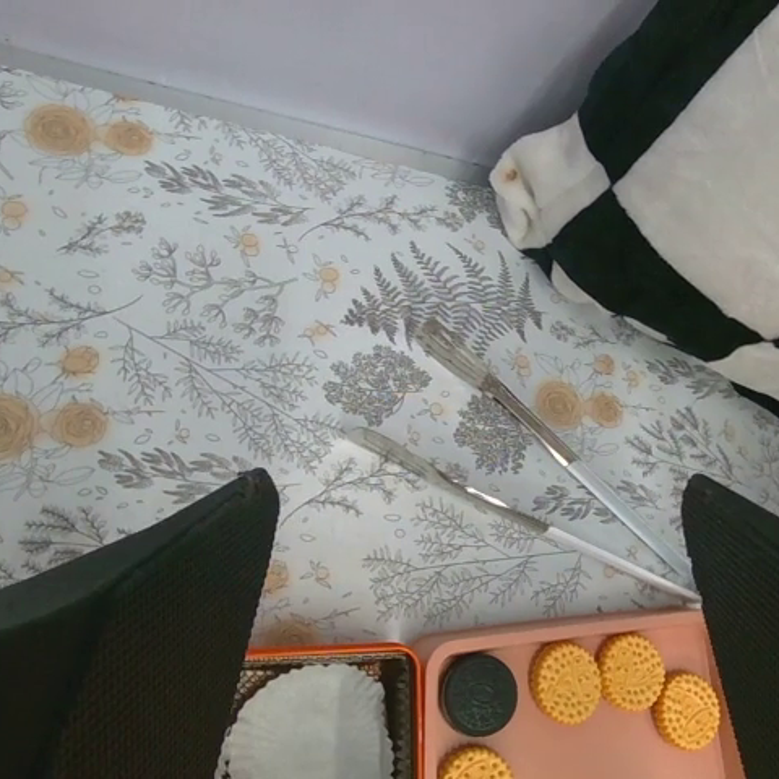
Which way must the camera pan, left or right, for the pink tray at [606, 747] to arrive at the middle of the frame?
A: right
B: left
A
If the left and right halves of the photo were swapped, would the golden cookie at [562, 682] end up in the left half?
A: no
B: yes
B
